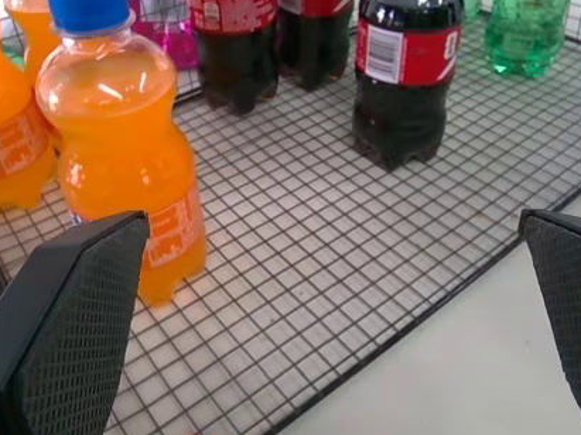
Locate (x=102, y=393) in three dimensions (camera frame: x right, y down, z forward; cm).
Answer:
(-2.7, 2.5, 8.0)

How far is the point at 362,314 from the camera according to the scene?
28.2cm

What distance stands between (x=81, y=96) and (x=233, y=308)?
0.131m

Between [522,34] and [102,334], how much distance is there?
0.427 m

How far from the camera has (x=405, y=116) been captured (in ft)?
1.120

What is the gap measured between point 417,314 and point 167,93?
16.2 centimetres

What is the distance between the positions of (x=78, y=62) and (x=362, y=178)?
0.201m

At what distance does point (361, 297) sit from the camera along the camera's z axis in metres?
0.291

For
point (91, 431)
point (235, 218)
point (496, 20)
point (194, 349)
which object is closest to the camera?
point (91, 431)

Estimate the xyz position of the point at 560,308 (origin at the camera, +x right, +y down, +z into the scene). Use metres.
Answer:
(0.045, 0.015, 0.094)

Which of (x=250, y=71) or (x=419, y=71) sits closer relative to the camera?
(x=419, y=71)

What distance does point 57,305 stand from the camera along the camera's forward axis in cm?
6.8

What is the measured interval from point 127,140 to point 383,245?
15.6 cm

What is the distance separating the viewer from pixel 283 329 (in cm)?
27.8

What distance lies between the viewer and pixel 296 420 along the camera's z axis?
0.796ft

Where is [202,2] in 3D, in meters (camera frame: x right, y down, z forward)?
(-0.060, -0.146, 0.360)

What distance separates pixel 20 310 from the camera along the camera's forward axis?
6.7 centimetres

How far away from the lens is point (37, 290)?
2.75 inches

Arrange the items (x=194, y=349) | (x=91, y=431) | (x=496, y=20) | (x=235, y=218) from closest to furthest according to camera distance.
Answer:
1. (x=91, y=431)
2. (x=194, y=349)
3. (x=235, y=218)
4. (x=496, y=20)

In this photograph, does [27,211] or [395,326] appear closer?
[395,326]

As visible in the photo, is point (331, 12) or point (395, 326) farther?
point (331, 12)

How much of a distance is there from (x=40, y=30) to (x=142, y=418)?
0.690 ft

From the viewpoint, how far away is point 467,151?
0.381 metres
